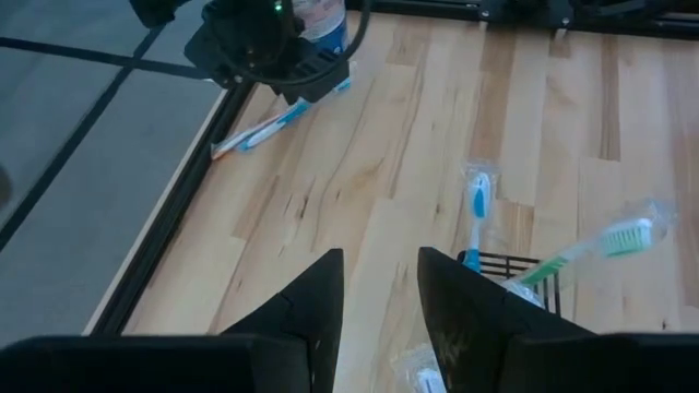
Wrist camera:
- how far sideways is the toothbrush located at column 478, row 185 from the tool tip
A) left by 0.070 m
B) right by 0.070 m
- B) right by 0.070 m
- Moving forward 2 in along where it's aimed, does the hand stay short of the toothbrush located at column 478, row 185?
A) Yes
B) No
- A) Yes
